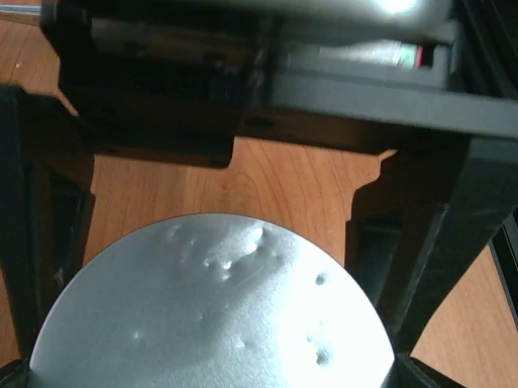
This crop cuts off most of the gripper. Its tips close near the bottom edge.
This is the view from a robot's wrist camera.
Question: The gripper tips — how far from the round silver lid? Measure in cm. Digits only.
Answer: 1.1

